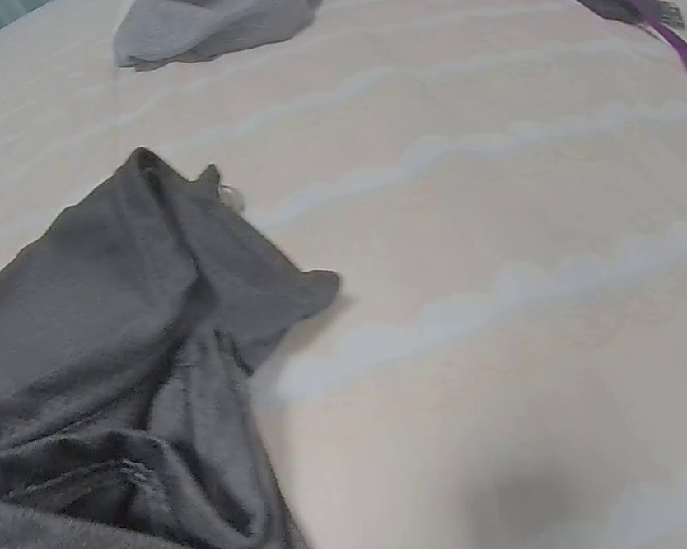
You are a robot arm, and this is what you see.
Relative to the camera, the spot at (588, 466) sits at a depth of 110 millimeters.
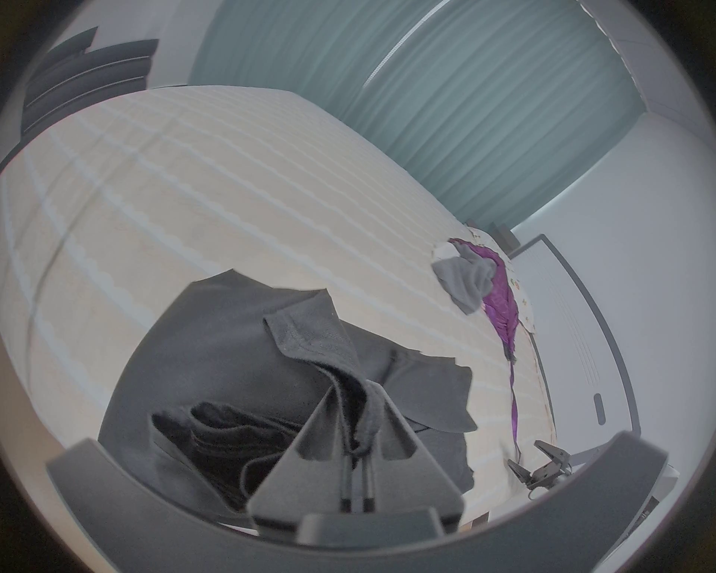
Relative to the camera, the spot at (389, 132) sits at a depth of 1163 millimeters.
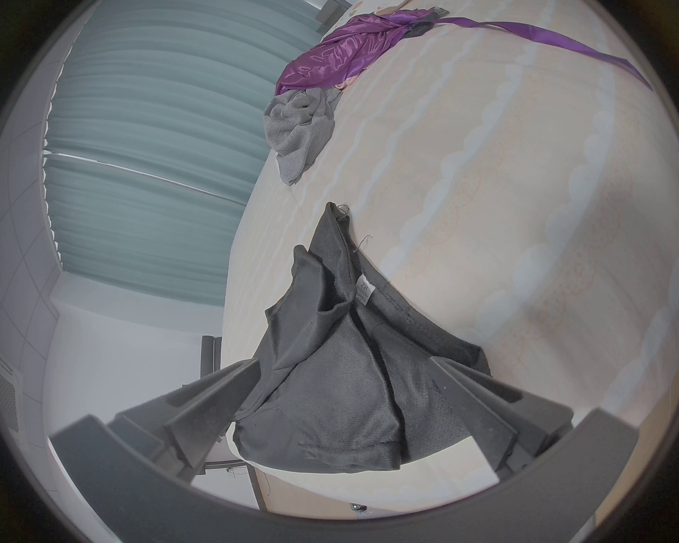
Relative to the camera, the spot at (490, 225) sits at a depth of 84 millimeters.
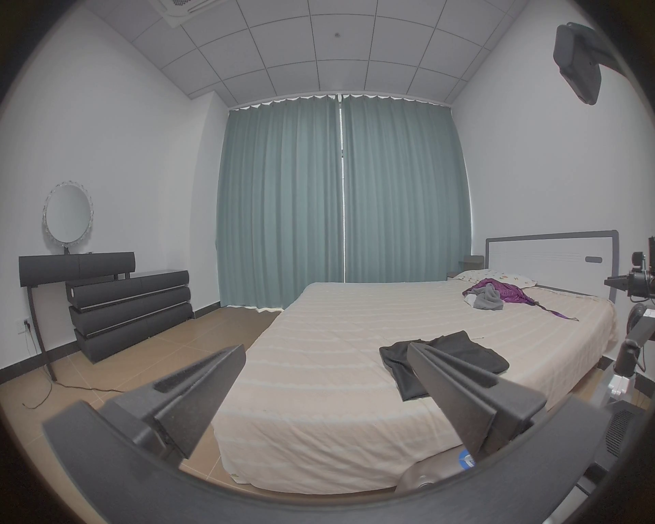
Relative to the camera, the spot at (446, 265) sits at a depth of 1962 millimeters.
